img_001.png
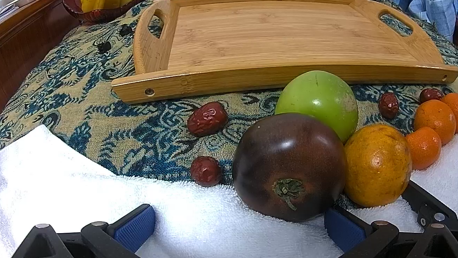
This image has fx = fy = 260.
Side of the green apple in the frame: right.
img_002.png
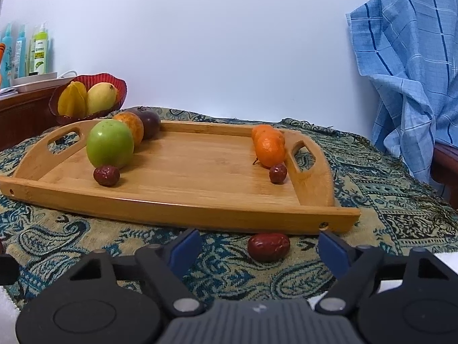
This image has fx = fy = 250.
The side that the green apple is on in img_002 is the left.
